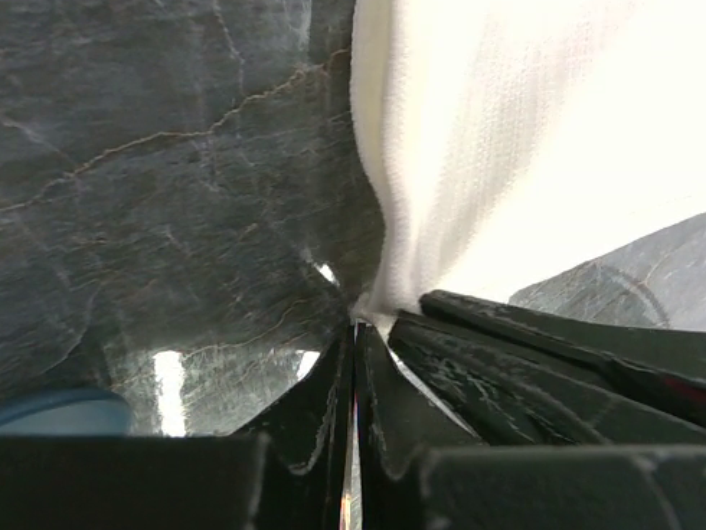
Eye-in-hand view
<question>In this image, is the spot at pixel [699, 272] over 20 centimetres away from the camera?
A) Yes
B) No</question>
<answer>A) Yes</answer>
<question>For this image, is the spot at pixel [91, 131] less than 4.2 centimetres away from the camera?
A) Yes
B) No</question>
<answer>B) No</answer>
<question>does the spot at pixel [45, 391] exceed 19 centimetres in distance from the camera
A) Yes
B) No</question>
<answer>B) No</answer>
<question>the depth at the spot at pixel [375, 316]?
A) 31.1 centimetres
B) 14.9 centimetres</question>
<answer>B) 14.9 centimetres</answer>
